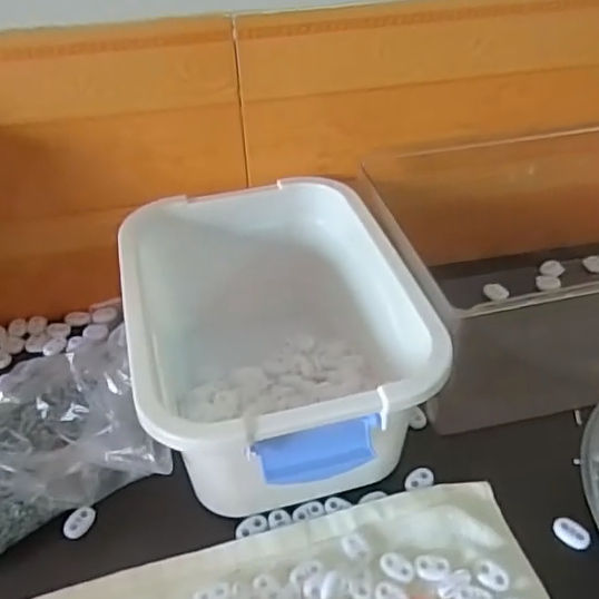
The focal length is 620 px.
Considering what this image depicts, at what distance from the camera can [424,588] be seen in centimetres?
38.2

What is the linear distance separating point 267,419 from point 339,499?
124 mm

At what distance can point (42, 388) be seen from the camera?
44.2cm

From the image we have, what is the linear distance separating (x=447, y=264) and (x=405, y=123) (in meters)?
0.16

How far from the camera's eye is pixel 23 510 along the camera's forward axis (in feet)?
1.35

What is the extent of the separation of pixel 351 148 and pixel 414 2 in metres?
0.12

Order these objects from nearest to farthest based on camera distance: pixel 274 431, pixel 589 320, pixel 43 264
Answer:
pixel 274 431
pixel 589 320
pixel 43 264

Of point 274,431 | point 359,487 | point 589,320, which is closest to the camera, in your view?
point 274,431

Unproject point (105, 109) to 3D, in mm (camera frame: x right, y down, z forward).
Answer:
(-150, -146, 479)

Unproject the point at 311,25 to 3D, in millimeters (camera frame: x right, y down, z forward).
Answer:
(9, -206, 466)

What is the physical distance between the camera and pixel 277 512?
1.390 ft

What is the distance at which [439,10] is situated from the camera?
480 millimetres

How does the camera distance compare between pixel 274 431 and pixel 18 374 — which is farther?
pixel 18 374

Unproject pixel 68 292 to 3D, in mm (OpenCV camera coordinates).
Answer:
(-230, -7, 618)

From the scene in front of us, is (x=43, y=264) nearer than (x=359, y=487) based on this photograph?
No

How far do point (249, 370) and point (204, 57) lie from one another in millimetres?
247

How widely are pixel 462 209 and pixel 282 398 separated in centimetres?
25.4

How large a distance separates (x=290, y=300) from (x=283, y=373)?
0.231 ft

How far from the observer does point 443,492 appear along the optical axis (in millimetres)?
431

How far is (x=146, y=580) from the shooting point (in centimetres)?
38.8

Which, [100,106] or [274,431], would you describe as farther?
[100,106]

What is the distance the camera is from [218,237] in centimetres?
52.8

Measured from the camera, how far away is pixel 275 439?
1.166 feet
